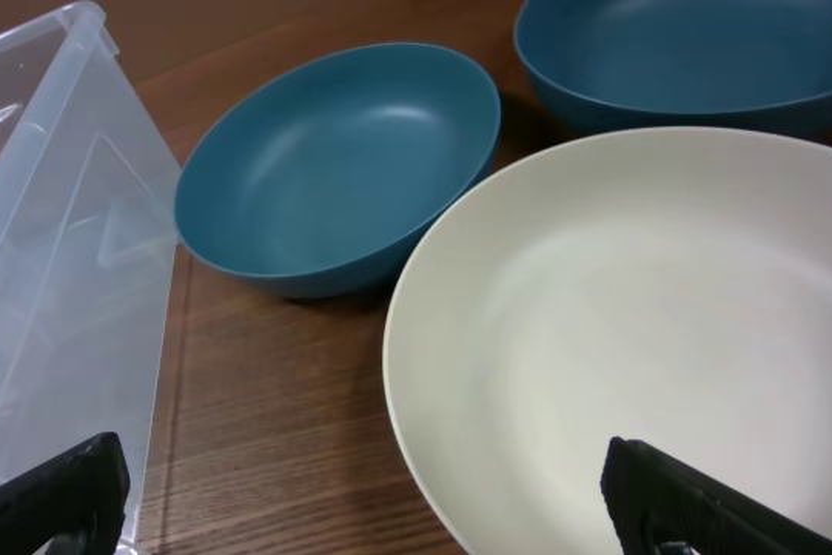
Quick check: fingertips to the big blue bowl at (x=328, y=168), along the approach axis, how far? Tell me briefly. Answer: 27.6 centimeters more.
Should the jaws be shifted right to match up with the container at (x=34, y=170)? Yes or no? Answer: No
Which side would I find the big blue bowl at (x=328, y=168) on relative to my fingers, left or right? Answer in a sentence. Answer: Pretty sure it's left.
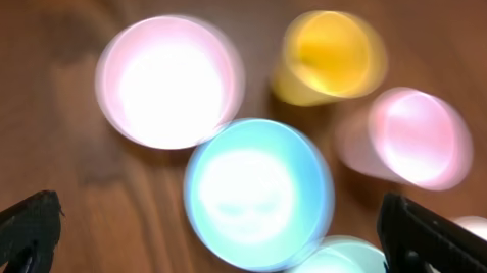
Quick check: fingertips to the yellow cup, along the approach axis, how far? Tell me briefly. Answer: 22.6 centimeters more.
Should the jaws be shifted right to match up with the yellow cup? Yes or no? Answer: Yes
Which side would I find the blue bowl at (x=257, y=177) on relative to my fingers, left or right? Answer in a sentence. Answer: Pretty sure it's right.
